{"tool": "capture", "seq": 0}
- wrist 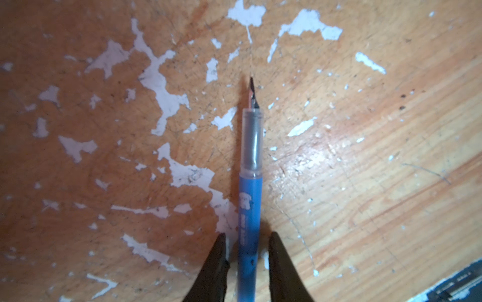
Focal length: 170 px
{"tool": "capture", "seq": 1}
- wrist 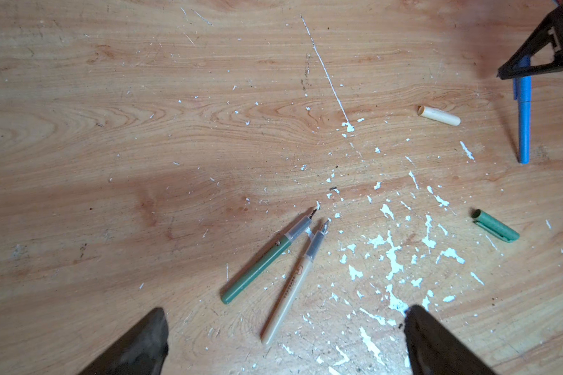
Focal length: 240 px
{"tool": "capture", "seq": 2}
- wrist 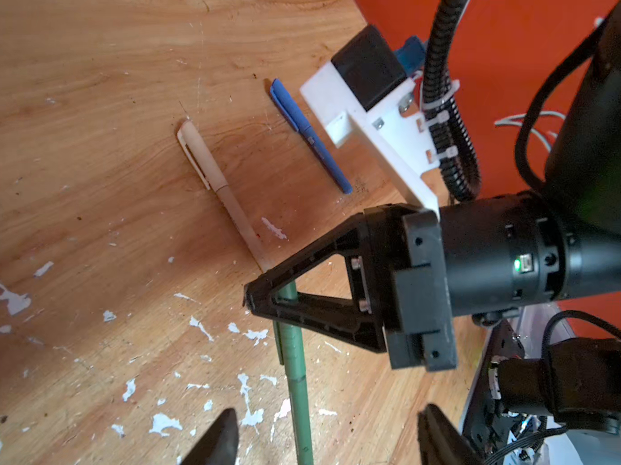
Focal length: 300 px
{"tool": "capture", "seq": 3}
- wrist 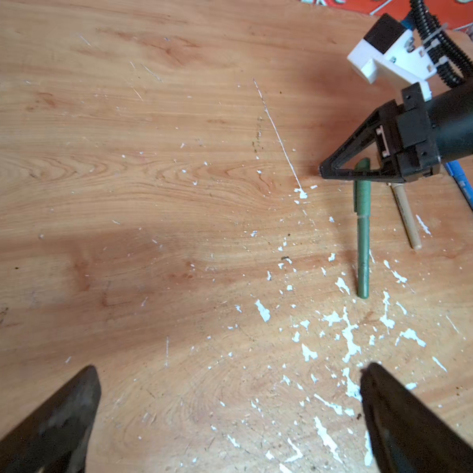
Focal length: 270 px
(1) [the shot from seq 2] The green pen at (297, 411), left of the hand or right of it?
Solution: left
